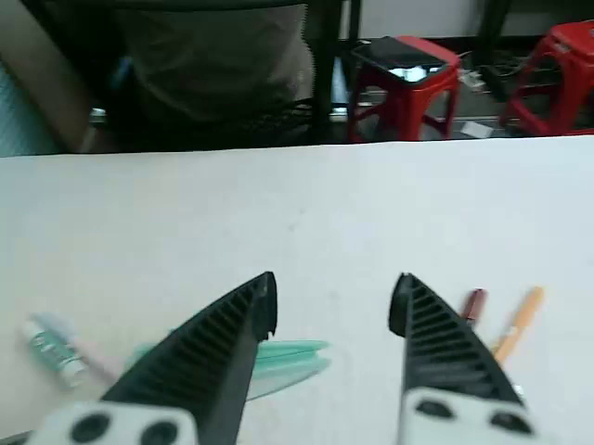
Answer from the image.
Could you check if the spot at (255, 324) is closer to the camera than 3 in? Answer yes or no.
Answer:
no
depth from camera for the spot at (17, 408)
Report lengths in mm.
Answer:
353 mm, roughly.
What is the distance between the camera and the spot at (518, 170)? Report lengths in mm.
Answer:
It's 563 mm away.
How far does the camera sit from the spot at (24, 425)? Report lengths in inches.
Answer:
13.5 in or so.
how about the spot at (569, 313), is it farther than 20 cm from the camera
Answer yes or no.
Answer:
yes
